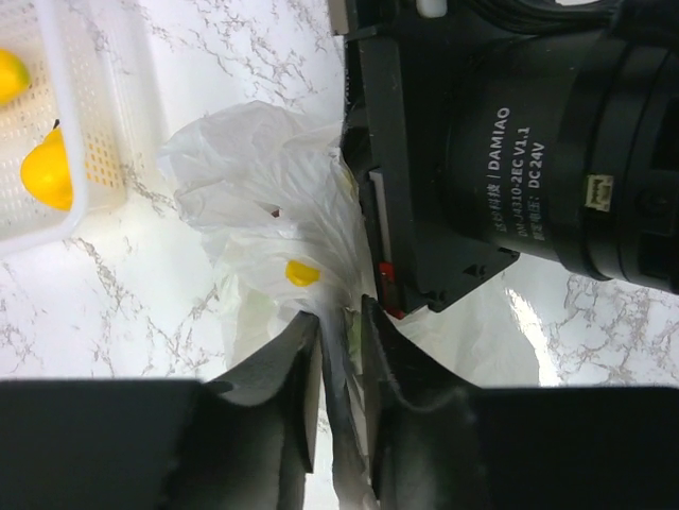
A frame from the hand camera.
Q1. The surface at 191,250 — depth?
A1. Close to 17.5 inches.

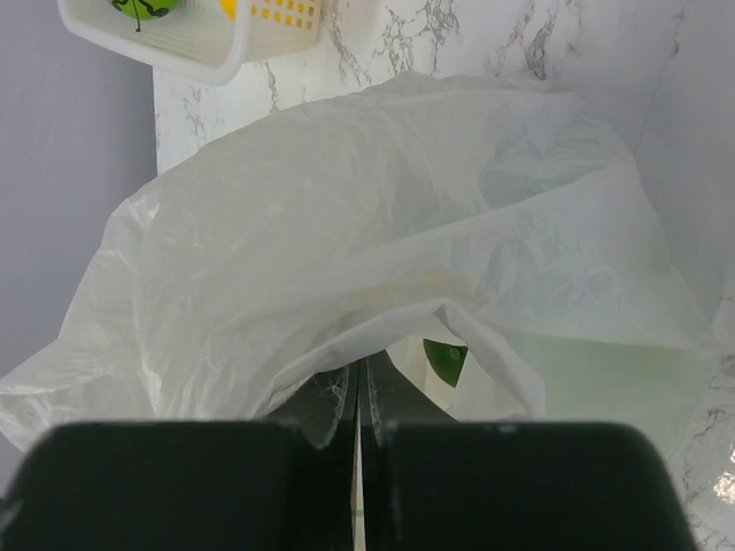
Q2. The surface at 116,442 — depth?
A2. Close to 1.3 inches.

